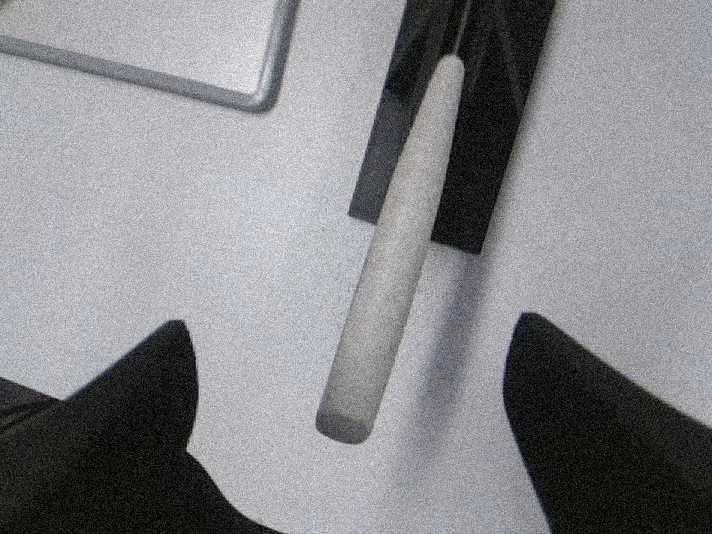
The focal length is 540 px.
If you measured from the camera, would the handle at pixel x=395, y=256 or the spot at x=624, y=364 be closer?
the handle at pixel x=395, y=256
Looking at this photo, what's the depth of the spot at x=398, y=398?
about 12.5 in
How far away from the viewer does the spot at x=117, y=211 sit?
about 13.3 in
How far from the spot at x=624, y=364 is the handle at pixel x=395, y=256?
about 7.8 in
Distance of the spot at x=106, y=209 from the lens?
about 13.3 in
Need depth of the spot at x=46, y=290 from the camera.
about 13.5 in
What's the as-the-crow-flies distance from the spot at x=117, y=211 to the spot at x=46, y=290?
about 2.7 in
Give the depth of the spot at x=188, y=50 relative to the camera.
about 12.8 in
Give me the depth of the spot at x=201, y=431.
about 13.0 in
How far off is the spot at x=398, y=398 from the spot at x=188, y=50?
about 9.4 in
